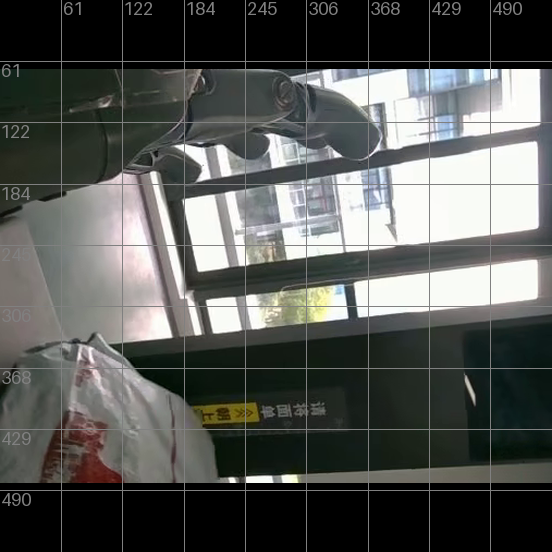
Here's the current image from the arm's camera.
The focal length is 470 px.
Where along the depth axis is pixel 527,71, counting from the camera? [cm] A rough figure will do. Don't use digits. two hundred twenty-two centimetres
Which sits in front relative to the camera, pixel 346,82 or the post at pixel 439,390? the post at pixel 439,390
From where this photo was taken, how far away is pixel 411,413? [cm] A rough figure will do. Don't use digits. forty-one centimetres
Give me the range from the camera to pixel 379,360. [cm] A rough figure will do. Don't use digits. forty centimetres
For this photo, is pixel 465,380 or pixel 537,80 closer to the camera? pixel 465,380
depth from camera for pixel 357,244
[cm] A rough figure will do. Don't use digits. two hundred sixty-one centimetres
